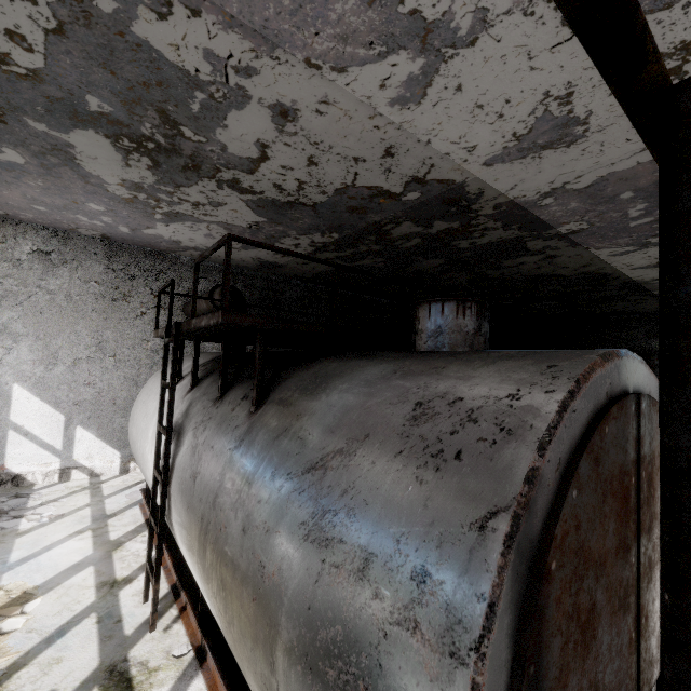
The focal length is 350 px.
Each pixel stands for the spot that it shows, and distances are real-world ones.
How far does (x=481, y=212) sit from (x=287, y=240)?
496cm

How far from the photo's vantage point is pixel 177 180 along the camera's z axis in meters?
6.60

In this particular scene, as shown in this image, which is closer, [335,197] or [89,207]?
[335,197]

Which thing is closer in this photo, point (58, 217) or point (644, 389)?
point (644, 389)

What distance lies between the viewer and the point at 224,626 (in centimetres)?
281

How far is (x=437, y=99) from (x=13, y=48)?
193 inches

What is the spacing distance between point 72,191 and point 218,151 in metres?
4.03

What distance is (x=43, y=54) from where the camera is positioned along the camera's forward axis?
3.94 meters

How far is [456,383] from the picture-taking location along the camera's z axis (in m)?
2.16

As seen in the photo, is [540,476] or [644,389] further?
[644,389]

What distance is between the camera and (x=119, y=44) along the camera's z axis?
3768 millimetres

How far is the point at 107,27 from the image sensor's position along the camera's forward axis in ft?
11.7

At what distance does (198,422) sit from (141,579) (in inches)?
131

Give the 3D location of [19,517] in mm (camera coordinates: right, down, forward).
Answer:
(-6857, 3627, 7277)

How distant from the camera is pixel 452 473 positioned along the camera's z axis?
162 centimetres

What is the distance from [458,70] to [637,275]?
1085cm

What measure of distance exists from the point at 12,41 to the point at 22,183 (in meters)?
4.33

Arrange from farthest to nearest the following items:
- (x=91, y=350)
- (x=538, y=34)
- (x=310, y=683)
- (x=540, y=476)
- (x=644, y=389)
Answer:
(x=91, y=350), (x=538, y=34), (x=644, y=389), (x=310, y=683), (x=540, y=476)

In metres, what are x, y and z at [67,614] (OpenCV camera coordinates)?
(-3.76, 3.64, 4.67)

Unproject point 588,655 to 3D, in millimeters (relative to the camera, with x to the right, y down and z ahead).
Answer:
(1147, 1463, 1628)

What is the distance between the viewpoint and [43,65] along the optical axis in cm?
409

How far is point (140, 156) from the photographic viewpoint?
5844mm

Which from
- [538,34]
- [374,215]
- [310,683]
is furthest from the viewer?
[374,215]
